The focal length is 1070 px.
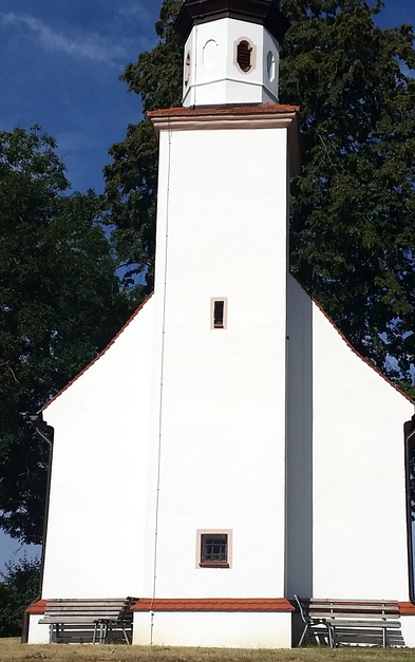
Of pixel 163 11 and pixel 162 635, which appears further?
pixel 163 11

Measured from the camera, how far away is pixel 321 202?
97.5 ft

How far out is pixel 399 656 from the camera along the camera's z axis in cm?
1674

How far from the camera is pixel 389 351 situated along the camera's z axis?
1222 inches

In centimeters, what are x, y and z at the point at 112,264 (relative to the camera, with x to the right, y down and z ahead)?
(-291, -205, 3283)

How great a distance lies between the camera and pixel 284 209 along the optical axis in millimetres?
21366

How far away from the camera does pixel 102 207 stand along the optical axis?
3423 centimetres

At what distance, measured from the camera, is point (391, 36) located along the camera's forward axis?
105 ft

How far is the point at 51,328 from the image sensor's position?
101 ft

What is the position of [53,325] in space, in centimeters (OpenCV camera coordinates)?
(-440, -16, 3066)

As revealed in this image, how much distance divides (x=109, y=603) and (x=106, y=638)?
708 millimetres

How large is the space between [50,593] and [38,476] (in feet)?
32.9

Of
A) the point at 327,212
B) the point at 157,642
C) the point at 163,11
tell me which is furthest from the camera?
the point at 163,11

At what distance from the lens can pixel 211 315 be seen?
20.8 m

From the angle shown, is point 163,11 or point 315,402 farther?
point 163,11

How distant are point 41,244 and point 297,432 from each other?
1322 centimetres

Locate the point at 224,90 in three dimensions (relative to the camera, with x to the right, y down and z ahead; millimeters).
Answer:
(357, -5088, 22476)

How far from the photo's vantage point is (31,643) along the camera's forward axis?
1995 cm

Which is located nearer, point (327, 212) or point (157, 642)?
point (157, 642)

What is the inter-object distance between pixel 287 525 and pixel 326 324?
426 centimetres

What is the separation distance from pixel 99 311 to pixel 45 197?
3876 millimetres

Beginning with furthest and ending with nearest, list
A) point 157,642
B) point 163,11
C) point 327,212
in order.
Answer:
point 163,11
point 327,212
point 157,642

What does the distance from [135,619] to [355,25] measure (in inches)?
738
